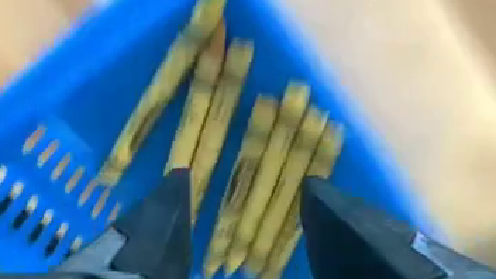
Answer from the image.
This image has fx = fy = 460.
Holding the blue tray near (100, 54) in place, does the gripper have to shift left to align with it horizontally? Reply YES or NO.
YES
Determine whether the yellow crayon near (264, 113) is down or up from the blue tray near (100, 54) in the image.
down
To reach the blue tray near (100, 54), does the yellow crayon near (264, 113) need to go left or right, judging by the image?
left
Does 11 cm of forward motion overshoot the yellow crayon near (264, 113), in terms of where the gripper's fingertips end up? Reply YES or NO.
YES
